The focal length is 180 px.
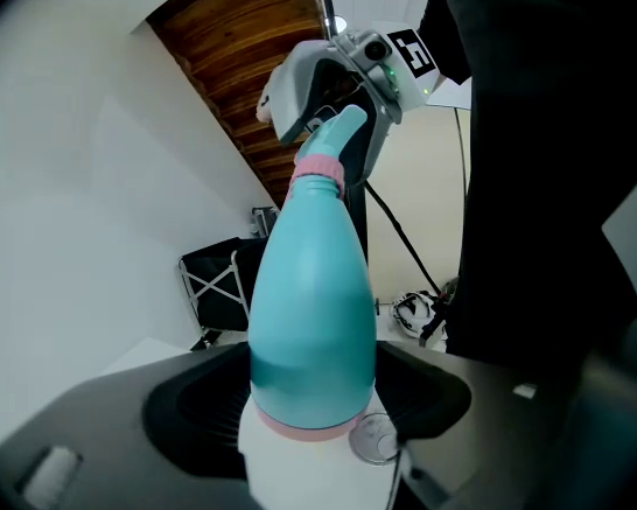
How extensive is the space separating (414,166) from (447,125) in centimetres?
46.7

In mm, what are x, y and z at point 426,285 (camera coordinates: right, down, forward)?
(990, 276, 1462)

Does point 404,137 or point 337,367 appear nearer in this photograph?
point 337,367

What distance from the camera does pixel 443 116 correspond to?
1022mm

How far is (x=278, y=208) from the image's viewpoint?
3.10 meters

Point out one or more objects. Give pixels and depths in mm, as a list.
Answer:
- teal spray bottle (312, 315): 64 mm

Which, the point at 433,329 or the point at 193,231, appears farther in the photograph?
the point at 193,231

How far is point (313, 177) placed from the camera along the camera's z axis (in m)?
0.08

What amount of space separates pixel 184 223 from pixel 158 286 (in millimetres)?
512

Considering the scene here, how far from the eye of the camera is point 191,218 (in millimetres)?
1198

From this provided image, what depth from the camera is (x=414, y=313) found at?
1.11 meters

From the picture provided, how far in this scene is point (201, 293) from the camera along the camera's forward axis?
3.500 feet

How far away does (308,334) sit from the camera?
2.50 inches

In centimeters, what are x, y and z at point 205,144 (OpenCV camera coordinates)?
(-103.4, -103.6, 129.8)

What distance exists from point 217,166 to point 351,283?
1963 millimetres

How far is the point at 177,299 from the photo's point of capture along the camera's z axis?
1.02 metres

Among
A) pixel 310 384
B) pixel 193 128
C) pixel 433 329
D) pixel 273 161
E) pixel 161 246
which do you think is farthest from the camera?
pixel 273 161

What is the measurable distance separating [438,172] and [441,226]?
1.469 feet
